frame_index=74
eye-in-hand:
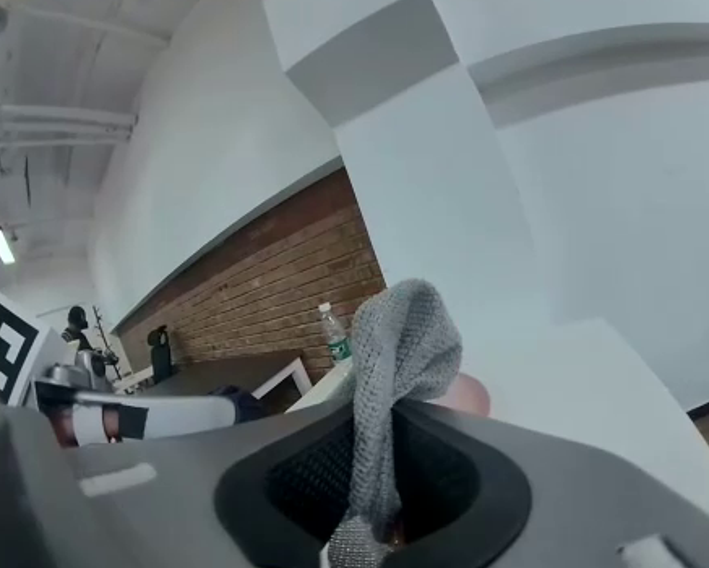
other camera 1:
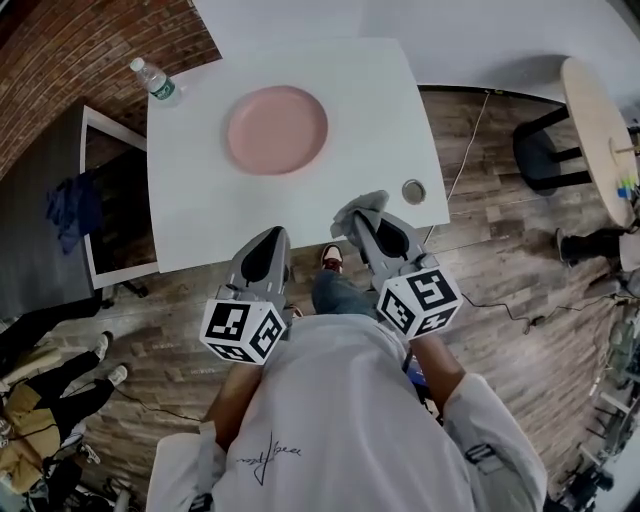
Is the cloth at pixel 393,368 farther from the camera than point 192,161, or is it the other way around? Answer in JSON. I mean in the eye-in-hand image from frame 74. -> {"result": "point 192,161"}
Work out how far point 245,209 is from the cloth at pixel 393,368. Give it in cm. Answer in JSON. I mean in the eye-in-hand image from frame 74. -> {"result_cm": 107.9}
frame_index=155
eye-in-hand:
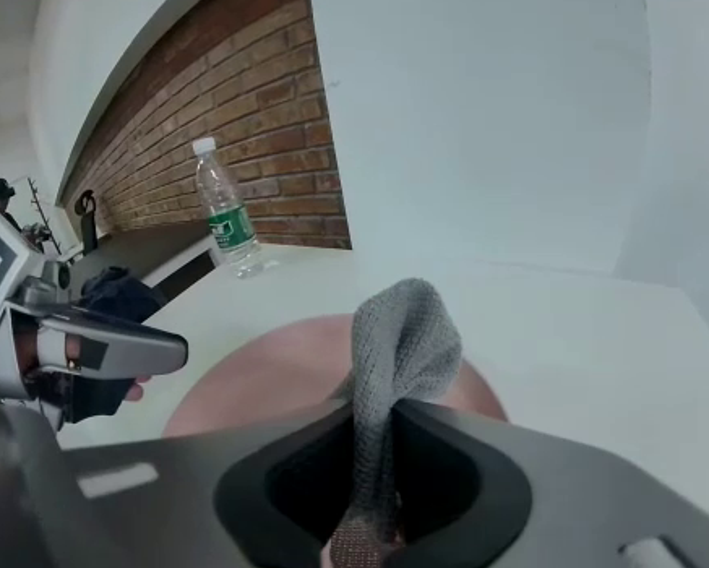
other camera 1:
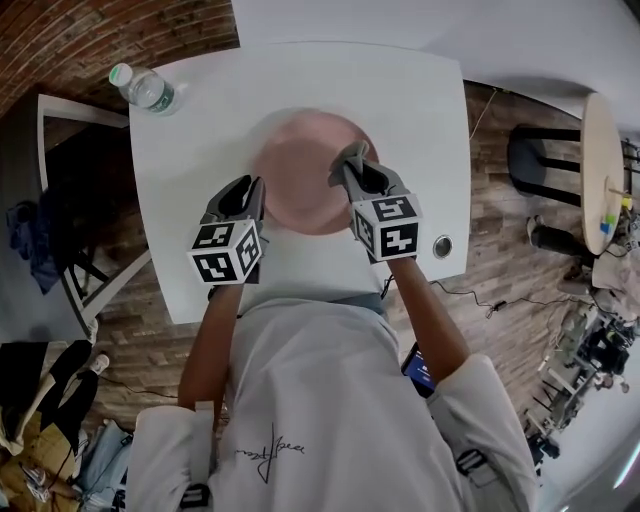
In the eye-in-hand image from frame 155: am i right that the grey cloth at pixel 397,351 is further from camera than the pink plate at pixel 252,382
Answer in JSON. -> {"result": false}
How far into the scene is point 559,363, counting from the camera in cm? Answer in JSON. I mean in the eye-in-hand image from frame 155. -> {"result_cm": 17.5}
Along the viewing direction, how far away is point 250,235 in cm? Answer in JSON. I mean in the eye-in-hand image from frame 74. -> {"result_cm": 120.1}
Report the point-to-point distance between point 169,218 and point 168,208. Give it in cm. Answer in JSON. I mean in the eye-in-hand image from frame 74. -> {"result_cm": 6.4}
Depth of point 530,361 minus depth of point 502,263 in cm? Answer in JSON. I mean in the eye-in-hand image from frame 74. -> {"result_cm": -11.0}
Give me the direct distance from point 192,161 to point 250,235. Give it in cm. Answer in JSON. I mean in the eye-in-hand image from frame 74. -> {"result_cm": 53.6}
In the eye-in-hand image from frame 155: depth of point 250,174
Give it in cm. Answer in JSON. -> {"result_cm": 67.5}
